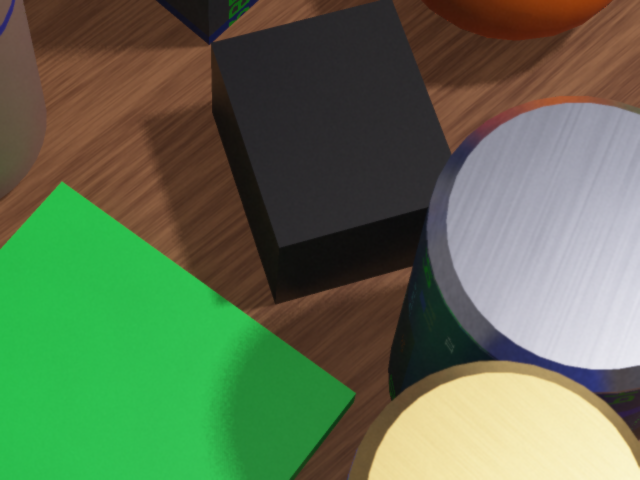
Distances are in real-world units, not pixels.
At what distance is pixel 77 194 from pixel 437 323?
0.144 meters

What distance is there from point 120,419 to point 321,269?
0.230ft

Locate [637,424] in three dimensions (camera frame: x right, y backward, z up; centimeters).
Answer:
(7.7, -40.4, -4.5)

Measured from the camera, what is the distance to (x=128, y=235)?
0.482 metres

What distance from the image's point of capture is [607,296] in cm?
37.2

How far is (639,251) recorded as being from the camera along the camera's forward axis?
1.236 ft

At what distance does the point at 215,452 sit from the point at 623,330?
13.6 cm

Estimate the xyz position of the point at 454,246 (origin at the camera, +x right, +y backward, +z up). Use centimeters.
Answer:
(3.0, -37.5, -0.1)

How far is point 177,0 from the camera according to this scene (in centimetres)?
51.0

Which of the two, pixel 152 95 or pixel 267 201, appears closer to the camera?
pixel 267 201

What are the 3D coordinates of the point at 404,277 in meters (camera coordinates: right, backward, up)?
(0.025, -0.491, -0.011)

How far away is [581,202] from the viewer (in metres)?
0.381

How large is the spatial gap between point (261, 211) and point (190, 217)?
4.1 cm

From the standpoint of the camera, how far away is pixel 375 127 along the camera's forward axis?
462mm

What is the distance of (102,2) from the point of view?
0.522 meters

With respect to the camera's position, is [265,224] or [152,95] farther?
[152,95]

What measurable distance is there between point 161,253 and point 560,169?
0.464ft

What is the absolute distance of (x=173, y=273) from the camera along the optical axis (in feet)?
1.570

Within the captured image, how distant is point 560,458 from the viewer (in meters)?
0.344

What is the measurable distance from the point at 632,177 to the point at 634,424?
6.2cm
